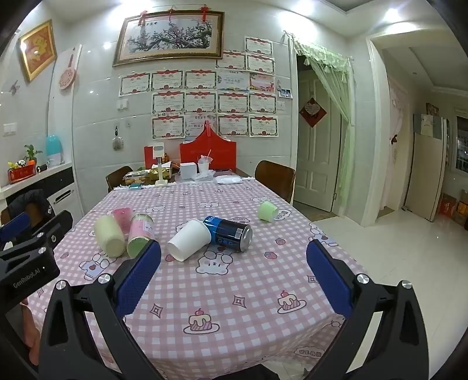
**Question:** Which side of the pink cup at [124, 215], left or right, should a spoon go if it must sit between the pink cup at [124, 215] and the white paper cup at [195, 235] in the picture?
**Answer:** right

**Question:** Where, left or right, would the pink cup at [124, 215] be in a top-bottom flipped copy of the picture?
**Answer:** left

